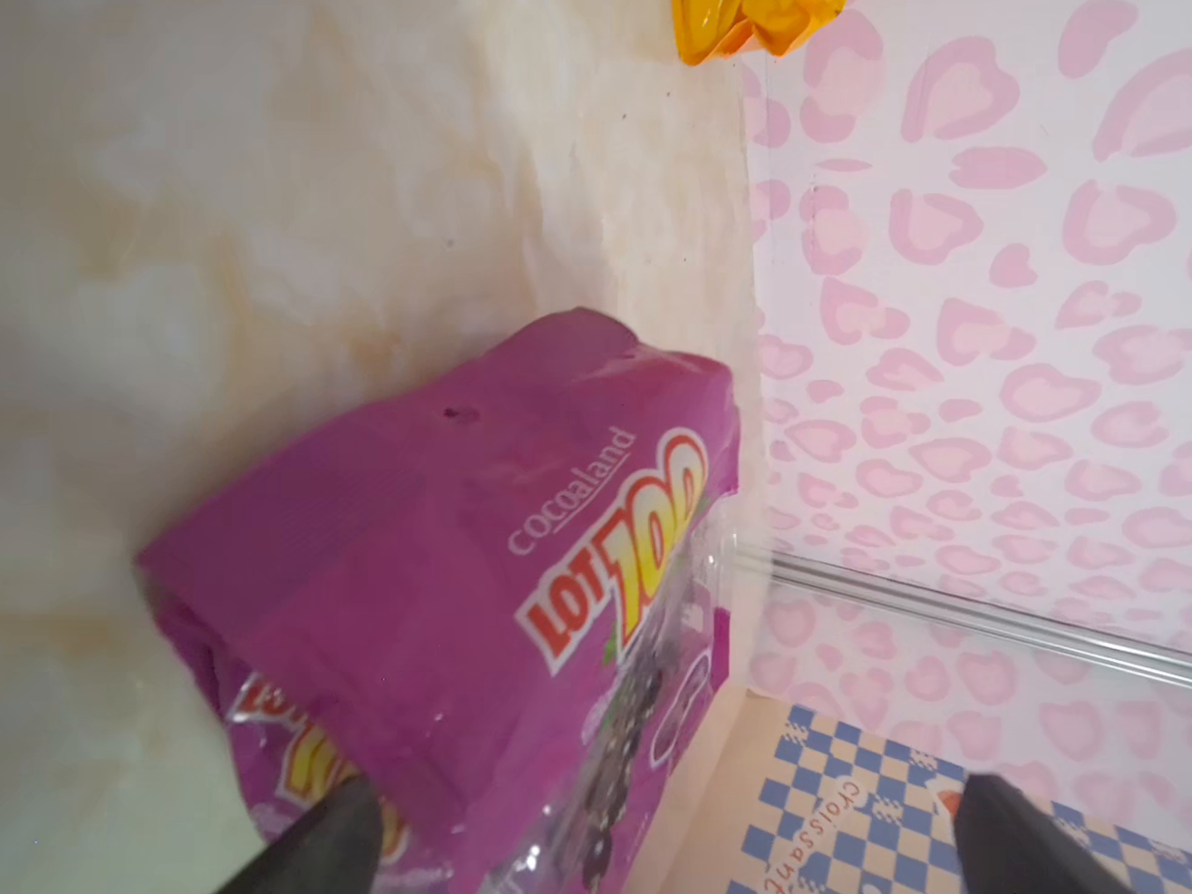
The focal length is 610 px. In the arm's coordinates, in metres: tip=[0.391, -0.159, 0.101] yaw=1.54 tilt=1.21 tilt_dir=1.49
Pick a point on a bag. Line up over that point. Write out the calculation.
Bag: pixel (442, 614)
Spot straight below the gripper: (517, 760)
Gap right in the image ≈ 0.006 m (as if seen from straight overhead; perspective puts the point's pixel left of the landing spot)
Gap up in the image ≈ 0.018 m
Image right, in the arm's axes = (cos(yaw), sin(yaw)) = (cos(1.54), sin(1.54)) = (0.031, 1.000)
Image up, in the arm's axes = (-sin(yaw), cos(yaw)) = (-1.000, 0.031)
Move = gap right × image right + gap up × image up = 0.006 × (0.031, 1.000) + 0.018 × (-1.000, 0.031) = (-0.018, 0.007) m
Goal = tip + move = (0.391, -0.159) + (-0.018, 0.007) = (0.373, -0.152) m
Distance to move = √((-0.018)² + 0.007²) = 0.019 m
Lined up already (within 0.02 m)? 0.019 < 0.02, so yes
